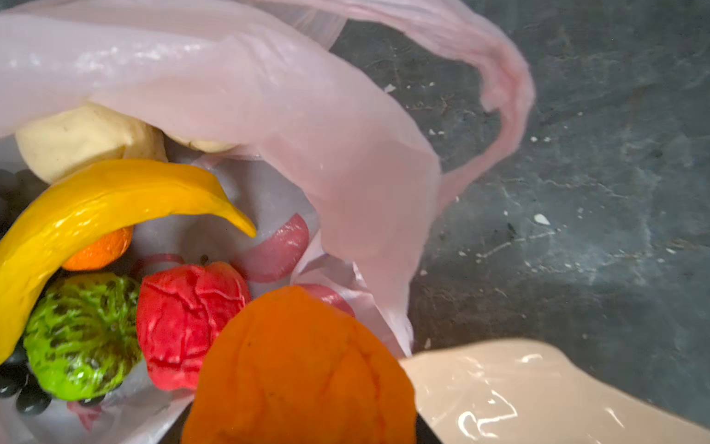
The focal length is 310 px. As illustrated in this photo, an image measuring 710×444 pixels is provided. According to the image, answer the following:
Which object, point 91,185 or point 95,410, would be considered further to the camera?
point 95,410

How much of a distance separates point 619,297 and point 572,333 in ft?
0.11

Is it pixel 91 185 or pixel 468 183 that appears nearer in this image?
pixel 91 185

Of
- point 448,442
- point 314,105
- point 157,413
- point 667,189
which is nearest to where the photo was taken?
point 448,442

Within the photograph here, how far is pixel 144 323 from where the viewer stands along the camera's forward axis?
0.483 ft

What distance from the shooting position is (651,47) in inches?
8.63

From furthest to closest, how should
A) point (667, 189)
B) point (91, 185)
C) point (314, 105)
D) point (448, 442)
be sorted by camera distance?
1. point (667, 189)
2. point (91, 185)
3. point (314, 105)
4. point (448, 442)

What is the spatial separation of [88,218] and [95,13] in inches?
3.66

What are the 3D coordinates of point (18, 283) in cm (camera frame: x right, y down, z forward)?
(-16.6, 2.8, 12.7)

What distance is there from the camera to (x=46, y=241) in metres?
0.12

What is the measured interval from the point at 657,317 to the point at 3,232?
1.319 feet

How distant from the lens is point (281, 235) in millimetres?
208

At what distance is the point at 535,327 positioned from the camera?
21.9cm

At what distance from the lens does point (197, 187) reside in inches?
6.10

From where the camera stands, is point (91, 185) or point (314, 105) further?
point (91, 185)

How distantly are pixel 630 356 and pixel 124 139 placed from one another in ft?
1.07

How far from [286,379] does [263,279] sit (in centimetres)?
14.8

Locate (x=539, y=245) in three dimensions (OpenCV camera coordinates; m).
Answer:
(0.113, 0.015, 0.218)

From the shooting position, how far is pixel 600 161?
219mm

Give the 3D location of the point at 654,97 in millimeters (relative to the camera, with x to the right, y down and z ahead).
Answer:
(172, -67, 220)

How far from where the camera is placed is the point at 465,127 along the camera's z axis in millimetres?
214

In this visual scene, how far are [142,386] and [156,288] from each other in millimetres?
113

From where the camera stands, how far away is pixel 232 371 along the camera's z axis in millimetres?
69
